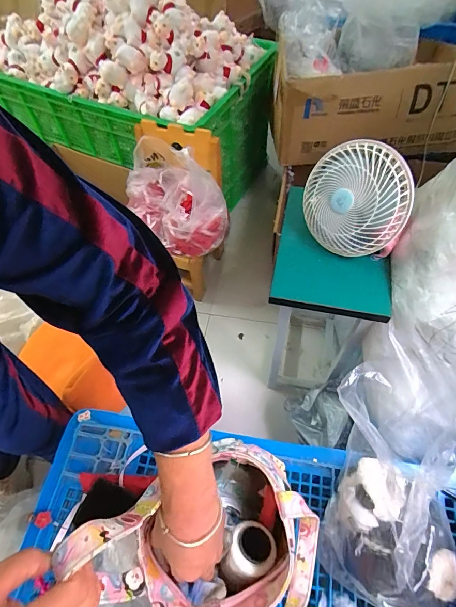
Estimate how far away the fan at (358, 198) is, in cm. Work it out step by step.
Opposite edges: (359, 139), (359, 257)
Real size: about 24.4 cm
Size in pixels = 257 - 139 = 118 px
Focal length: about 350 px
Distance from the camera = focal length * real size / size in pixels = 350 * 24.4 / 118 = 72.4 cm
